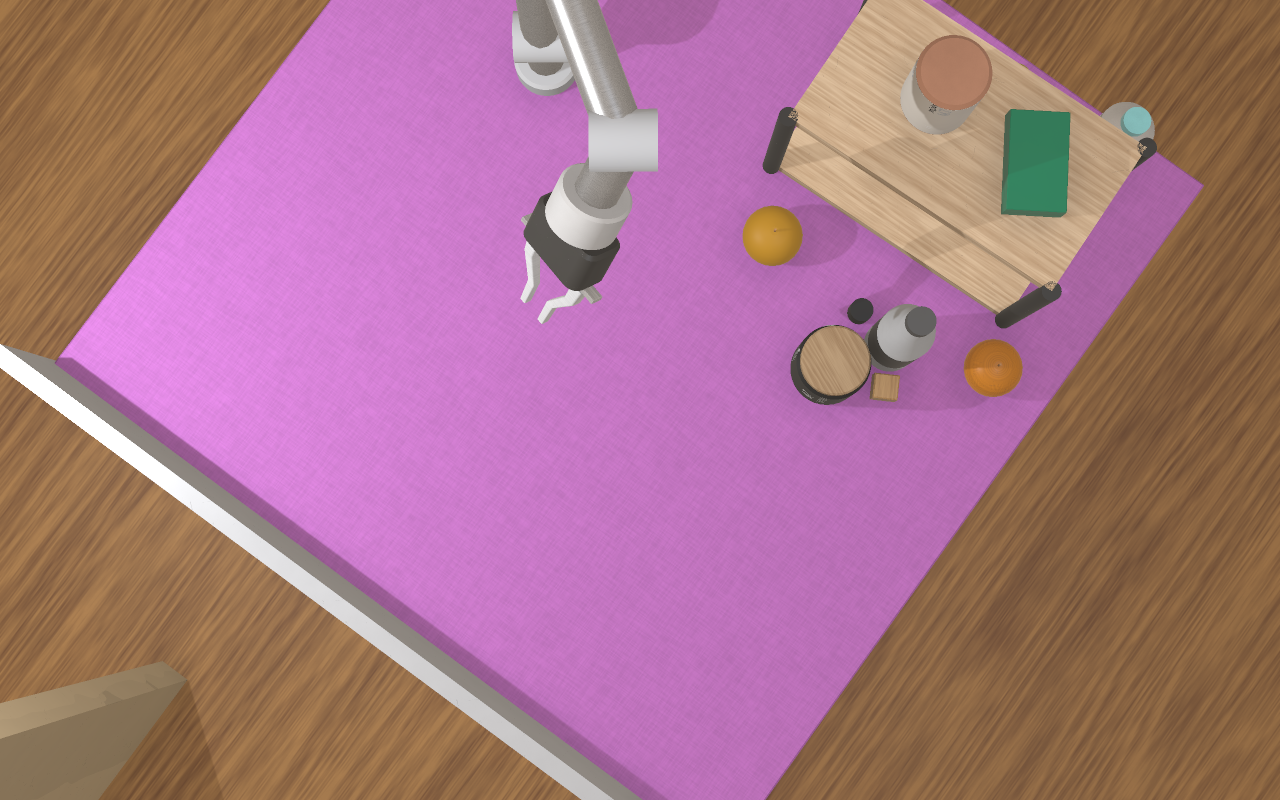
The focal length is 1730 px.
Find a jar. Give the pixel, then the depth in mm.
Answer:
(830, 364), 1885 mm

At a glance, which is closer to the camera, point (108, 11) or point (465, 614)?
point (465, 614)

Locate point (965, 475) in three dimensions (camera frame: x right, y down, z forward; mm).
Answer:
(373, 86, 1978)

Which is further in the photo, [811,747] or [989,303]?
[811,747]

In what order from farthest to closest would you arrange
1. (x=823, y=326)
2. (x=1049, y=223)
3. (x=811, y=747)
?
(x=811, y=747) > (x=823, y=326) > (x=1049, y=223)

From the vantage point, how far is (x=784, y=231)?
193.8cm

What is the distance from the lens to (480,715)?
1812 millimetres

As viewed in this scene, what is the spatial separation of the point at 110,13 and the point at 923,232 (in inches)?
54.06

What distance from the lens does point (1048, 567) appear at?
257.6cm

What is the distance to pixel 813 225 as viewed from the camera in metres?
2.00

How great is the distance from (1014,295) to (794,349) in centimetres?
25.9

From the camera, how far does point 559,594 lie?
6.457 ft

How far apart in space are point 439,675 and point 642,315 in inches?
18.77

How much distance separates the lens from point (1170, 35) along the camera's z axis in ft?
8.66

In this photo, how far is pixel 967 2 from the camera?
8.674ft

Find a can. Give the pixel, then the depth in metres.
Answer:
(946, 84), 1.664 metres

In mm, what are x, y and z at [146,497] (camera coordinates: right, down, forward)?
(-739, 146, 2585)

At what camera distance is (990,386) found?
1934mm

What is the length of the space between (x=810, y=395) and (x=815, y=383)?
5.2 centimetres
